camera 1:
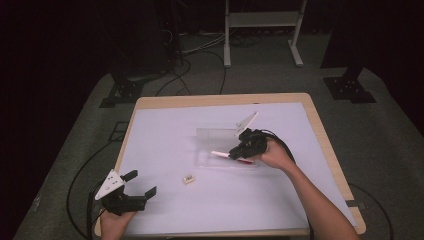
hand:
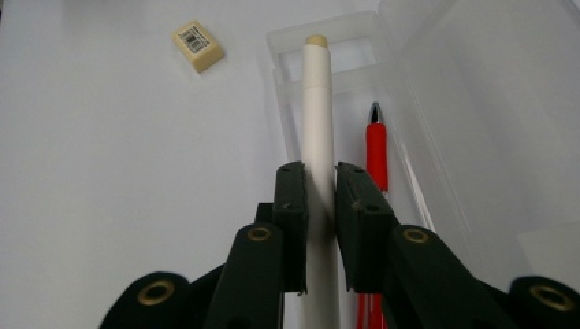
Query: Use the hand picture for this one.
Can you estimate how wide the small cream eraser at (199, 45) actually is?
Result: 0.023 m
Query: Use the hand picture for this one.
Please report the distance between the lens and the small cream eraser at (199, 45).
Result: 0.199 m
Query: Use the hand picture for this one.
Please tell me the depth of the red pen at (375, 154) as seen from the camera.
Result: 0.158 m
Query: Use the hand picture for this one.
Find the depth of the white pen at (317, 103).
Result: 0.097 m
